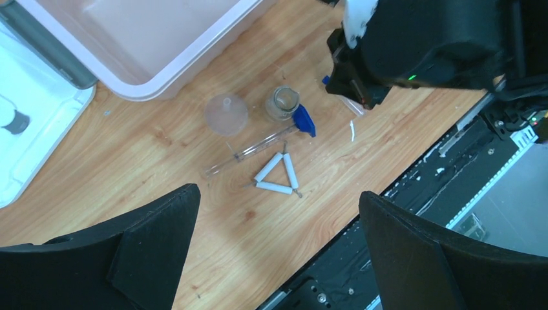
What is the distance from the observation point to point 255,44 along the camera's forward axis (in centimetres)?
42.1

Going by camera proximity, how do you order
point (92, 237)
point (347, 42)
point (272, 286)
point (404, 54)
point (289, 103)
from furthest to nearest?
point (272, 286) > point (289, 103) > point (347, 42) > point (404, 54) > point (92, 237)

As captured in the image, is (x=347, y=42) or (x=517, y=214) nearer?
(x=347, y=42)

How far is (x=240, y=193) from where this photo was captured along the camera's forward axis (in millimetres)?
416

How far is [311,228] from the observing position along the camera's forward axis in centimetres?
43.6

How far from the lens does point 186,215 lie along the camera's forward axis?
0.13 metres

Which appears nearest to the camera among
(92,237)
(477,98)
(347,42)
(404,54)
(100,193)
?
(92,237)

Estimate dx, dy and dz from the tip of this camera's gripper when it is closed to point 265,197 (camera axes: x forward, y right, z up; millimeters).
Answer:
(274, -19, -41)

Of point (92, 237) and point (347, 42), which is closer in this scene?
point (92, 237)

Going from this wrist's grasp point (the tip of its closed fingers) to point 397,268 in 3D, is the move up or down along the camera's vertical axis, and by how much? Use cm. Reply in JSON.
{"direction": "down", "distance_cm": 2.1}

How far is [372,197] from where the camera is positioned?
0.13 meters

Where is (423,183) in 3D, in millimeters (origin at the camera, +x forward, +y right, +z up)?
(472, 246, -43)

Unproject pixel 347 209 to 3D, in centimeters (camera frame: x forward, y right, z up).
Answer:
(44.7, 11.0, -8.3)

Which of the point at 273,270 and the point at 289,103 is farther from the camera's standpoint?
the point at 273,270

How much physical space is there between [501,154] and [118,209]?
0.64 meters

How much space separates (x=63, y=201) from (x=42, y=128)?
10.0 centimetres

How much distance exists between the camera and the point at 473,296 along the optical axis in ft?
0.20

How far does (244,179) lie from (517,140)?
0.50 m

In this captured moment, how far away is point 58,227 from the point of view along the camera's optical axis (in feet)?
1.22

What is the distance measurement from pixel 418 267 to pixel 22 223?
0.47 m

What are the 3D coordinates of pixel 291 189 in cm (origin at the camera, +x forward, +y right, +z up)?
(42.2, 1.8, -4.8)

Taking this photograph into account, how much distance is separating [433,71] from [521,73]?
62 millimetres

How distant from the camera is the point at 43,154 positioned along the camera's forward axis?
0.36m

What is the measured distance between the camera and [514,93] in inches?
8.12

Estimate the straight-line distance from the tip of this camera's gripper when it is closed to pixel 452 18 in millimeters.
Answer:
144

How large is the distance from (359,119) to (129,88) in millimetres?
333

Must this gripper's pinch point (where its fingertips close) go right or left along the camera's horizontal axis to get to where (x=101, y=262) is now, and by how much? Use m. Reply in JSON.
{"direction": "left", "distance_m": 0.044}
